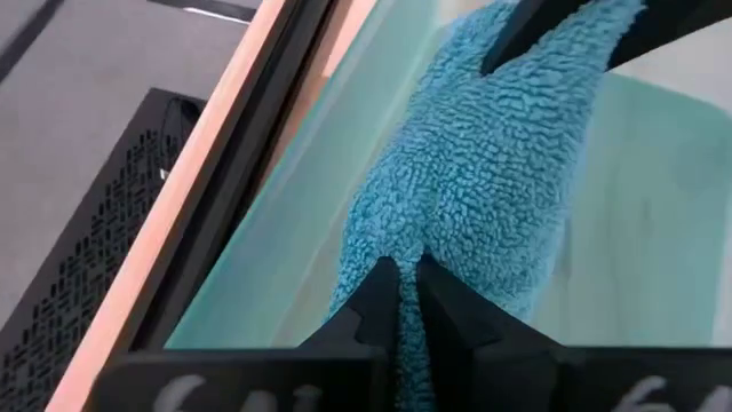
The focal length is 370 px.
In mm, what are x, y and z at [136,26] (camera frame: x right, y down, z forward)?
(-610, -480, 961)

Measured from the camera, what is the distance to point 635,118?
0.654ft

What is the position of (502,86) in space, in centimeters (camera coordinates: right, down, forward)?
(4.0, -3.7, 11.1)

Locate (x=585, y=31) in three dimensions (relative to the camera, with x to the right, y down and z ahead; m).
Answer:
(0.061, -0.050, 0.103)

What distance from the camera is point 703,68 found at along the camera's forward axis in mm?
208

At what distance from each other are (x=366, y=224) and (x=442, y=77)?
5.4 cm

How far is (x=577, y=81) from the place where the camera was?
105mm

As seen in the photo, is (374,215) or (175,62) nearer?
(374,215)

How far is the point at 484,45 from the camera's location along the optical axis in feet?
0.379

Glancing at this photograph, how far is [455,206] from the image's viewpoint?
10.6 centimetres

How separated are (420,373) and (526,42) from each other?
98mm

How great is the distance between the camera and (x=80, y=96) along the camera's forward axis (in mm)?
904

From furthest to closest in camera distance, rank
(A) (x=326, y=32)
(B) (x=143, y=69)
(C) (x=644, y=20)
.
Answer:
1. (B) (x=143, y=69)
2. (A) (x=326, y=32)
3. (C) (x=644, y=20)

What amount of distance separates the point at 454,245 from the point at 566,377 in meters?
0.072

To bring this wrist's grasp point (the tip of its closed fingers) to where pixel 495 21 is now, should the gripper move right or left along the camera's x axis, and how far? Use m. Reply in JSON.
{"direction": "right", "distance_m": 0.030}

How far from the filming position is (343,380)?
3.5 cm

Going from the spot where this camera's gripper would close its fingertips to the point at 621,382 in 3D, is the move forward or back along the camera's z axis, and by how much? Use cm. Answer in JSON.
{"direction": "back", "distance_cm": 7.4}

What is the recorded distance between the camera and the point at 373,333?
0.204ft

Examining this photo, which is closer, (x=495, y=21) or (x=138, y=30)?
(x=495, y=21)

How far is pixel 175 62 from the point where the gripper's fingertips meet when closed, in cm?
102.5

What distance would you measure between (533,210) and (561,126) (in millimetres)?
25

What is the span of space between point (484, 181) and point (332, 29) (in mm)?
171

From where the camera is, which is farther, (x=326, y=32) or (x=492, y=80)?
(x=326, y=32)

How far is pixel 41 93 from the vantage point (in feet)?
3.007

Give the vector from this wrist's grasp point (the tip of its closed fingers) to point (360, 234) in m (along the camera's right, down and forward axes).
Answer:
(-0.013, -0.012, 0.002)

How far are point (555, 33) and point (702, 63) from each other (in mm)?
173

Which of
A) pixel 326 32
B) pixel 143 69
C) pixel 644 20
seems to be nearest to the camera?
pixel 644 20
